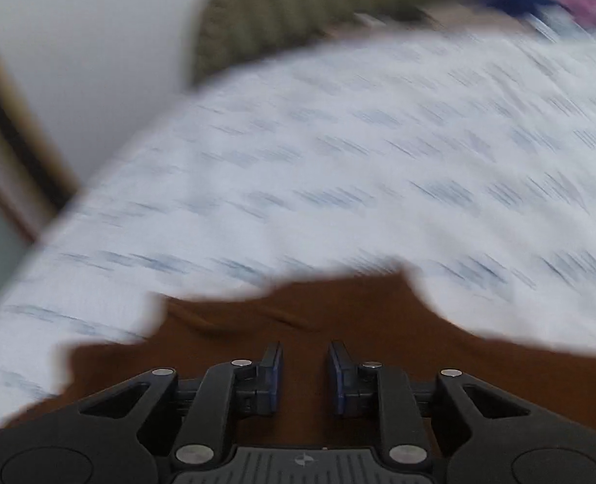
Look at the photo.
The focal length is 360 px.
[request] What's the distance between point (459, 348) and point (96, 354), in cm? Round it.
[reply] Measured point to point, point (459, 348) and point (96, 354) are 19 centimeters apart.
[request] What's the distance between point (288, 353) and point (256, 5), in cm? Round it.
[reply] Measured point to point, point (288, 353) and point (256, 5) are 100 centimeters apart.
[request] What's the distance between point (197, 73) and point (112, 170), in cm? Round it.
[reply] Measured point to point, point (197, 73) and point (112, 170) are 52 centimeters apart.
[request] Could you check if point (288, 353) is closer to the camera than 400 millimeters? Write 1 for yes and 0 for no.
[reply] 1
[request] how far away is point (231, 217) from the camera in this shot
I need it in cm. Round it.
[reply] Point (231, 217) is at a depth of 28 centimeters.
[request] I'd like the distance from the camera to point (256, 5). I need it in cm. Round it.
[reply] The range from the camera to point (256, 5) is 86 centimeters.
